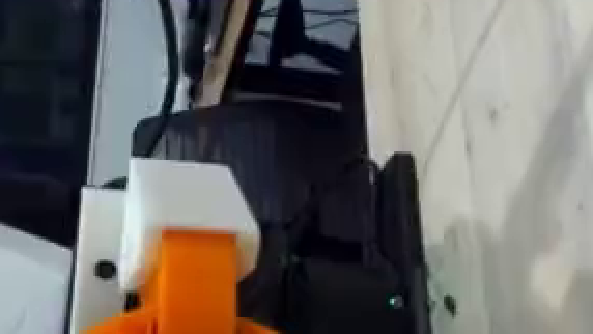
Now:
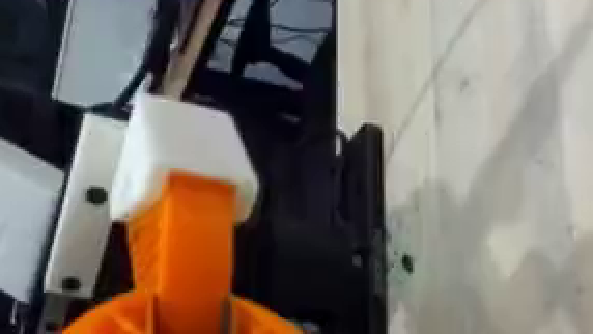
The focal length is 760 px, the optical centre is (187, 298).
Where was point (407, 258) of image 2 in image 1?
[449, 299]
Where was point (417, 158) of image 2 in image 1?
[450, 192]
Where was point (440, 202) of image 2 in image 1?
[478, 240]
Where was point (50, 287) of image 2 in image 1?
out of view
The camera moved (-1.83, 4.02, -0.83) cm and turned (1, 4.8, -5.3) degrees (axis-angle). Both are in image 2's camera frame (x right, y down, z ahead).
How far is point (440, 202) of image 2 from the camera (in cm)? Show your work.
Match in image 1: (478, 240)
Lens distortion: small
Without the rotation = (478, 240) rotated by (-1, -4.8, 5.3) degrees = (410, 278)
Parallax in y = 278 - 202 = 76 px
Pixels from centre = 278 - 298 = -20 px
Depth = (focal length * move down - pixels from centre * move ahead) / parallax = (760 * 4.02 - (-20) * (-0.83)) / 76 = (3055.2 - 16.6) / 76 = 3038.6 / 76 = 40.0 cm
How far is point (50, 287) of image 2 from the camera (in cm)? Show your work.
Match in image 1: out of view, so can't triangulate
Estimated depth ~ 28.8 cm
